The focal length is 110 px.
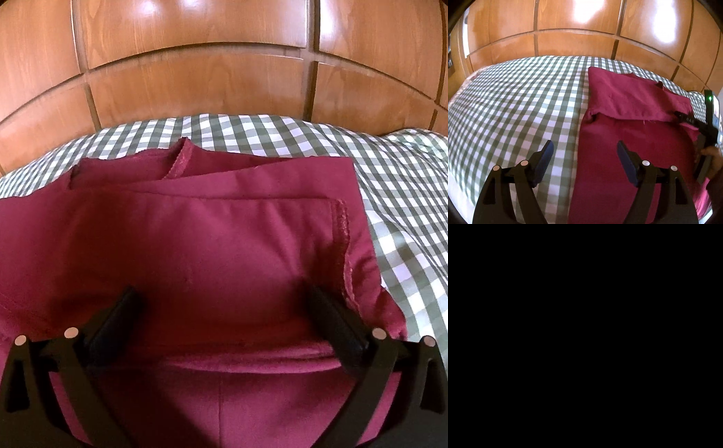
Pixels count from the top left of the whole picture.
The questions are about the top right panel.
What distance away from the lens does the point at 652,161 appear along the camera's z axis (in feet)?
0.467

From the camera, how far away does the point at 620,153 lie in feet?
0.329

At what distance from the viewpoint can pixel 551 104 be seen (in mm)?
230

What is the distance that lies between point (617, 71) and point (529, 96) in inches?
12.70

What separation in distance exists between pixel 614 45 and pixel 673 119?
40.3 centimetres

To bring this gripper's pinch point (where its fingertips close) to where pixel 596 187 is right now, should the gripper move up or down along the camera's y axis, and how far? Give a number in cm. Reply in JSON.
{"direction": "down", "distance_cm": 6.0}

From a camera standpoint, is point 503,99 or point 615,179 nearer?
point 615,179

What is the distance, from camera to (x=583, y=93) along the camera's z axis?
26.6 cm

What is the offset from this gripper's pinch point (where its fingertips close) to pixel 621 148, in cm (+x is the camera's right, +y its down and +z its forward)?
(3.7, -0.2, -3.0)

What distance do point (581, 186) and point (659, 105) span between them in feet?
0.863

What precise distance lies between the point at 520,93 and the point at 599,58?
0.354 meters

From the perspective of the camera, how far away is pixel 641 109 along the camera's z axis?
21.2 centimetres

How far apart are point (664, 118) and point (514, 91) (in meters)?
0.404

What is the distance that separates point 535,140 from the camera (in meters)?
0.164

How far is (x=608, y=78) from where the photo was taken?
26.8cm

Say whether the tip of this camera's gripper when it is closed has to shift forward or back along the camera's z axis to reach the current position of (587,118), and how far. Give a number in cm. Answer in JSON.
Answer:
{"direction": "forward", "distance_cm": 6.7}

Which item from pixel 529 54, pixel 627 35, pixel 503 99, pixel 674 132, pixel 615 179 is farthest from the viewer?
pixel 529 54

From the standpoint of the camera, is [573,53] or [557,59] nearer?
[557,59]

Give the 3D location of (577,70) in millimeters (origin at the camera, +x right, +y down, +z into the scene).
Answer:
(-27, -161, 354)

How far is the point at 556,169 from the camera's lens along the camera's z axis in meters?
0.138

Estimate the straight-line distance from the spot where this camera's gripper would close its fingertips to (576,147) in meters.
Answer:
0.045

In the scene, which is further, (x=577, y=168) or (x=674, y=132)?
(x=674, y=132)

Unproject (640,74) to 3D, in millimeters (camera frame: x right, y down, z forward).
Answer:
(232, -172, 386)

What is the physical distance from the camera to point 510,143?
5.87 inches

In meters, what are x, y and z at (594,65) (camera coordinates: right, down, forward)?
(0.034, -0.190, 0.376)

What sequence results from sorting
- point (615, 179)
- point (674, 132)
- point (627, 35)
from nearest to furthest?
point (615, 179), point (674, 132), point (627, 35)

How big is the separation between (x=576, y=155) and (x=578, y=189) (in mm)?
56
